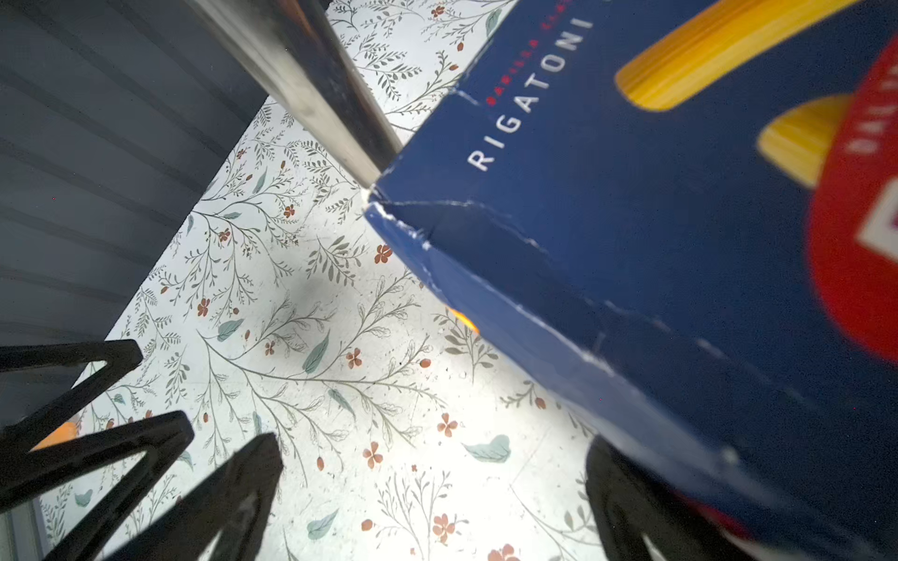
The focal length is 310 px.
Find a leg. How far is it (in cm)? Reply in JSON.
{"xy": [300, 73], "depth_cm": 9.3}
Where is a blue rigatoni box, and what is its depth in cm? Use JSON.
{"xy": [632, 243], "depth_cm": 6.4}
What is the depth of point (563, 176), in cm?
7.4
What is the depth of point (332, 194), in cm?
30.1
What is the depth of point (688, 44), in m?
0.075
